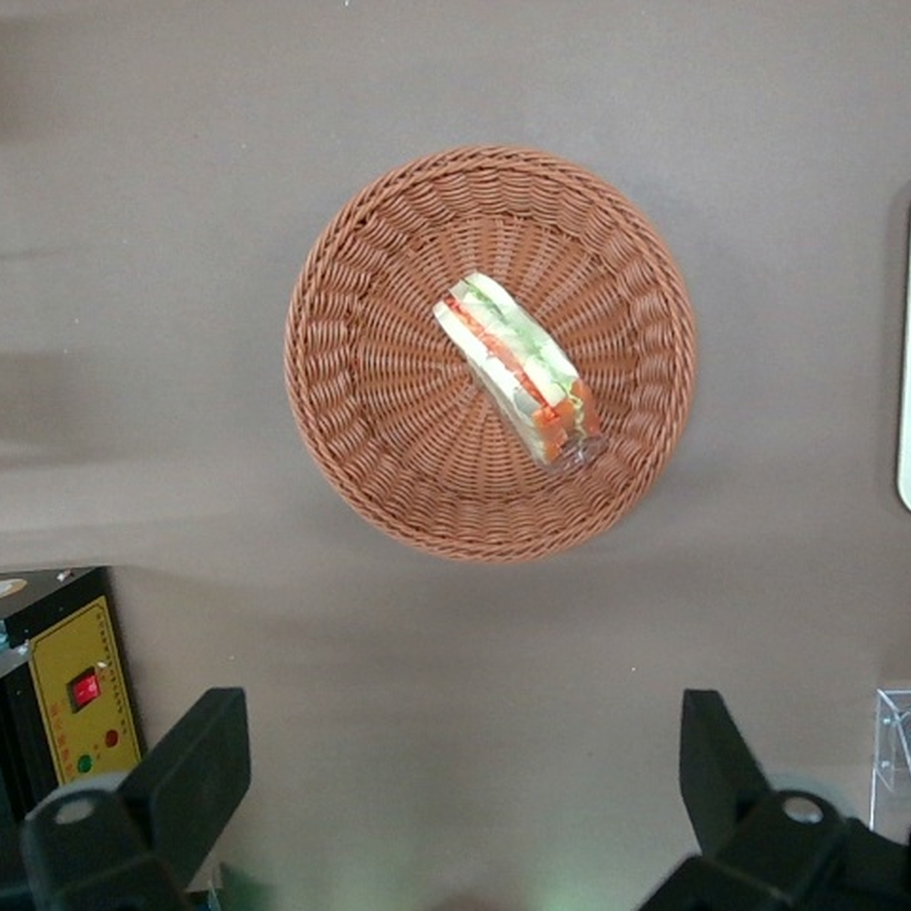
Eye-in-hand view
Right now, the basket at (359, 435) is 43 cm from the gripper tips.
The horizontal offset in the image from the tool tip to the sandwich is 1 cm right.
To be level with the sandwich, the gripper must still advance 32 cm.
